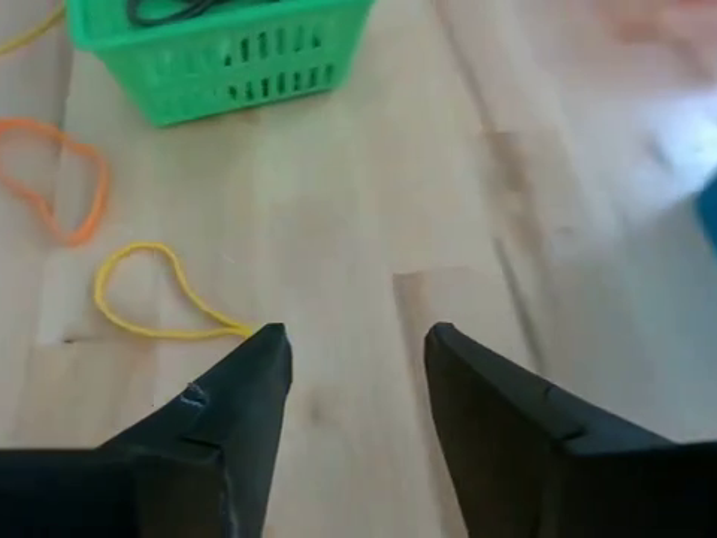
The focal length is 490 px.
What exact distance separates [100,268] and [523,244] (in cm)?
16.4

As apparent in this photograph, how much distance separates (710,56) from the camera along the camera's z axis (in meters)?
0.254

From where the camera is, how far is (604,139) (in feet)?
0.736

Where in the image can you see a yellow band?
[150,284]

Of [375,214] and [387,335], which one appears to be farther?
[375,214]

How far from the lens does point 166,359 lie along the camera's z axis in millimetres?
165

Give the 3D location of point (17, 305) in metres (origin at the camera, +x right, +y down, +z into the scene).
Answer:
(-0.125, 0.013, 0.168)

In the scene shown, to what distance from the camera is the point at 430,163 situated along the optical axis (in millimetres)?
211

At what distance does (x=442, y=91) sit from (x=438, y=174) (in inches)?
1.87

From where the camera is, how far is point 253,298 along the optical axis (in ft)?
0.582

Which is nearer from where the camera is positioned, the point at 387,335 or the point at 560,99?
the point at 387,335

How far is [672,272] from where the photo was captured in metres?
0.197

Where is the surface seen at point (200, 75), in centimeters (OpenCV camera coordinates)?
(-6.0, -7.4, 18.1)

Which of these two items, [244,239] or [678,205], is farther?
[678,205]

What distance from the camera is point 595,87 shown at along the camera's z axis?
23.9cm

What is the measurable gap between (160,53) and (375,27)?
12.4cm

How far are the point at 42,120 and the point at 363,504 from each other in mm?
206

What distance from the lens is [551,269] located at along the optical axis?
193mm
